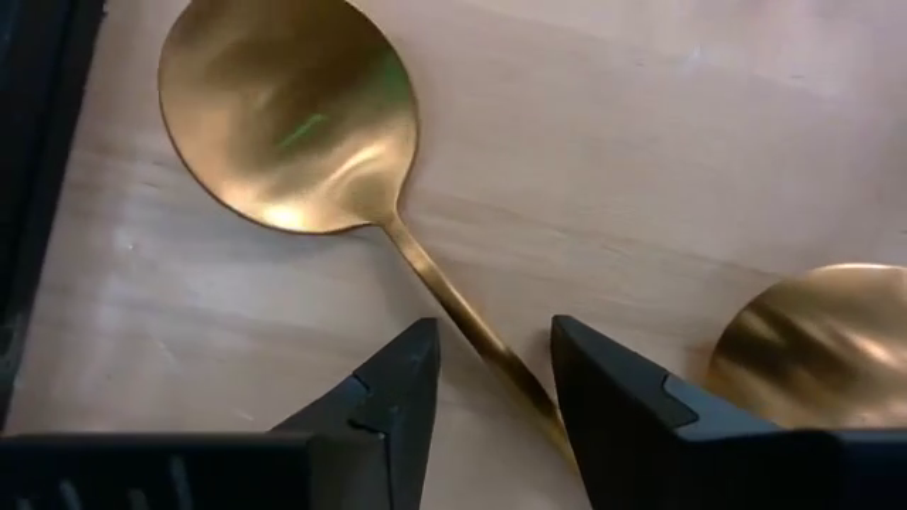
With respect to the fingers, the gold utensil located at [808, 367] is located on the right.
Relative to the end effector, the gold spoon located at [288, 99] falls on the left.
